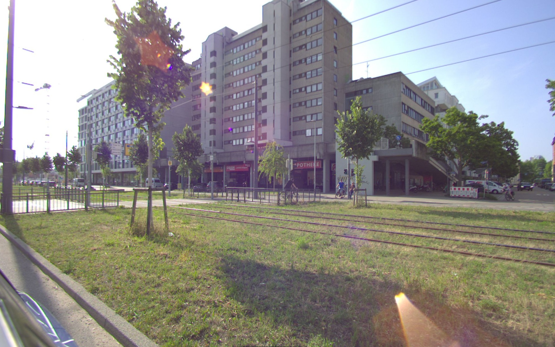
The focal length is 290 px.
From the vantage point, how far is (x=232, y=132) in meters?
70.5

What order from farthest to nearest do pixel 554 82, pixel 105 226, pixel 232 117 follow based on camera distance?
pixel 232 117
pixel 554 82
pixel 105 226

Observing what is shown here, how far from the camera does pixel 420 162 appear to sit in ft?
128

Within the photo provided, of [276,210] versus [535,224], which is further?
[276,210]

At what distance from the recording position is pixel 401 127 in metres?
52.8

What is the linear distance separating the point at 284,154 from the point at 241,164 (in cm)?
1668

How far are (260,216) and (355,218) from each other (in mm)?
3930

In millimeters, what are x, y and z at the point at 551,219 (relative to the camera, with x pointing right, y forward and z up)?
(10835, 11212, -1753)

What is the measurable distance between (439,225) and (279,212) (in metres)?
6.81

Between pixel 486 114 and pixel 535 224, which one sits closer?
pixel 535 224

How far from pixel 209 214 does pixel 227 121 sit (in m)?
61.1

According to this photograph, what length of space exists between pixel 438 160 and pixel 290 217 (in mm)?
31841

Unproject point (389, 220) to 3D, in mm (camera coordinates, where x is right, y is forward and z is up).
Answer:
(4549, 11316, -1822)

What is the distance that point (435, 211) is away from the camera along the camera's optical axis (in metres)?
13.8

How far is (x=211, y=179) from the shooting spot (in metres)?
69.6

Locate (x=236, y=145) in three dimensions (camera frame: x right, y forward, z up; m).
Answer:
(-8.79, 69.25, 6.32)

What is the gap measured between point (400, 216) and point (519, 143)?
63.5m

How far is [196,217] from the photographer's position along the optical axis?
464 inches

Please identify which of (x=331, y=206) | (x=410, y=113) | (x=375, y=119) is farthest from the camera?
(x=410, y=113)

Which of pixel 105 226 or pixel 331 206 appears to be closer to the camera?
pixel 105 226

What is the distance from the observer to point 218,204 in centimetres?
1830

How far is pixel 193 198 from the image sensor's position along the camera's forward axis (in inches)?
970

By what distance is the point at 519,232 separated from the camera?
867cm
